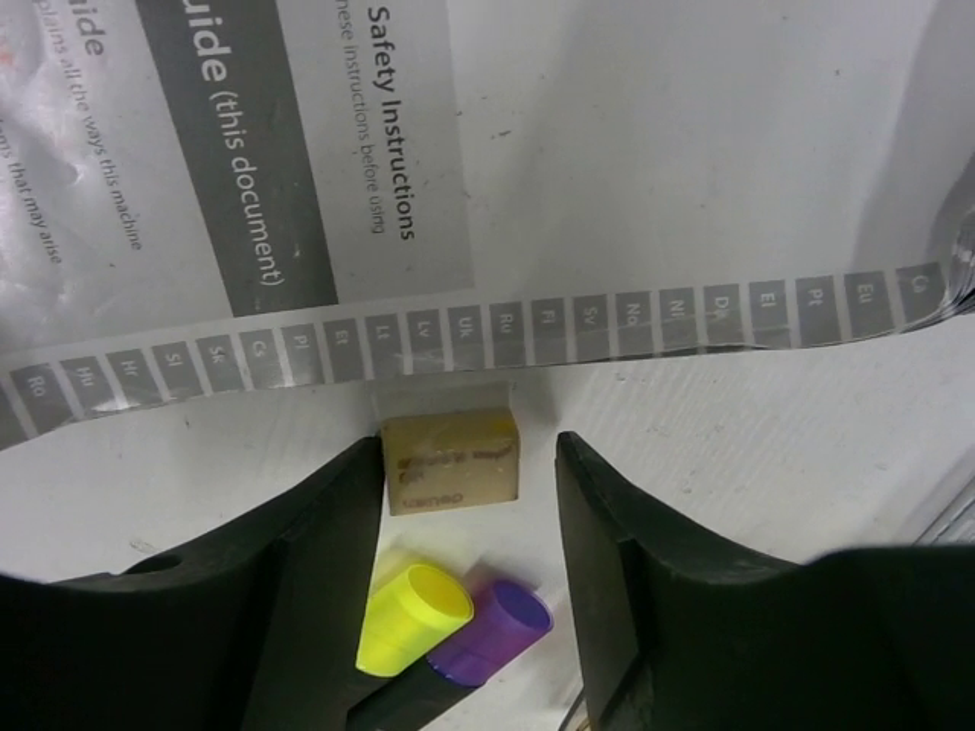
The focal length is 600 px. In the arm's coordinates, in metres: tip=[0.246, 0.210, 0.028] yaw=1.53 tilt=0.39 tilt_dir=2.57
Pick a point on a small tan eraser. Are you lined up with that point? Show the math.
Small tan eraser: pixel (451, 462)
Spot straight below the gripper: (469, 447)
Offset right in the image ≈ -0.005 m
Offset up in the image ≈ 0.000 m
Image right, in the arm's axes = (cos(yaw), sin(yaw)) = (cos(1.53), sin(1.53)) = (0.041, 0.999)
Image up, in the arm's axes = (-sin(yaw), cos(yaw)) = (-0.999, 0.041)
Move = offset right · image right + offset up · image up = -0.005 · (0.041, 0.999) + 0.000 · (-0.999, 0.041) = (0.000, -0.005) m
Goal = tip + move = (0.246, 0.210) + (0.000, -0.005) = (0.246, 0.205) m
Length of the move = √(0.000² + (-0.005)²) = 0.005 m
Lined up (within 0.02 m)? 0.005 < 0.02, so yes
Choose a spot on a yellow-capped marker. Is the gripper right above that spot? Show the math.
Yellow-capped marker: pixel (412, 617)
Spot straight below the gripper: (469, 447)
Offset right in the image ≈ -0.019 m
Offset up in the image ≈ -0.051 m
Image right, in the arm's axes = (cos(yaw), sin(yaw)) = (cos(1.53), sin(1.53)) = (0.041, 0.999)
Image up, in the arm's axes = (-sin(yaw), cos(yaw)) = (-0.999, 0.041)
Move = offset right · image right + offset up · image up = -0.019 · (0.041, 0.999) + (-0.051) · (-0.999, 0.041) = (0.050, -0.021) m
Goal = tip + move = (0.246, 0.210) + (0.050, -0.021) = (0.296, 0.189) m
Length of the move = √(0.050² + (-0.021)²) = 0.054 m
Lined up (within 0.02 m)? 0.054 ≥ 0.02, so no
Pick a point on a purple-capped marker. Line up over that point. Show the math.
Purple-capped marker: pixel (491, 632)
Spot straight below the gripper: (469, 447)
Offset right in the image ≈ 0.004 m
Offset up in the image ≈ -0.065 m
Image right, in the arm's axes = (cos(yaw), sin(yaw)) = (cos(1.53), sin(1.53)) = (0.041, 0.999)
Image up, in the arm's axes = (-sin(yaw), cos(yaw)) = (-0.999, 0.041)
Move = offset right · image right + offset up · image up = 0.004 · (0.041, 0.999) + (-0.065) · (-0.999, 0.041) = (0.065, 0.001) m
Goal = tip + move = (0.246, 0.210) + (0.065, 0.001) = (0.311, 0.211) m
Length of the move = √(0.065² + 0.001²) = 0.065 m
Lined up before the move (within 0.02 m)? 0.065 ≥ 0.02, so no
